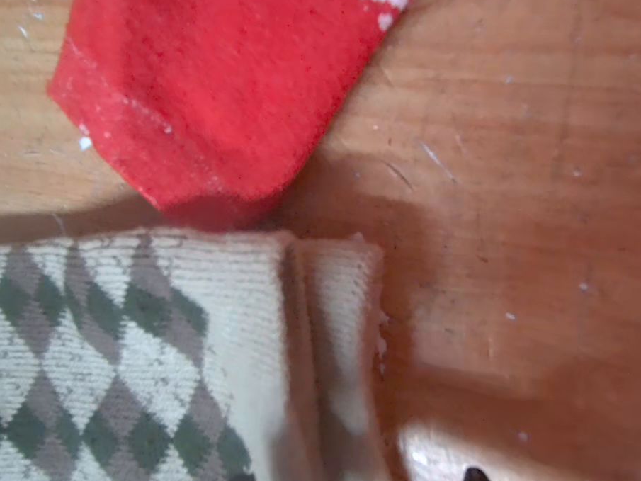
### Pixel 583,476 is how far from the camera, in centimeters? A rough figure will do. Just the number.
10

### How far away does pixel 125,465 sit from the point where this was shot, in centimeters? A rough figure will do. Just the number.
14

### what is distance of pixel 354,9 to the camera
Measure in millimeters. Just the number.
99

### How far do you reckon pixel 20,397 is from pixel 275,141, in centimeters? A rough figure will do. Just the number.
12

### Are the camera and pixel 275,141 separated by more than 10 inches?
Nope.

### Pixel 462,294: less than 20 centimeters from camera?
Yep.

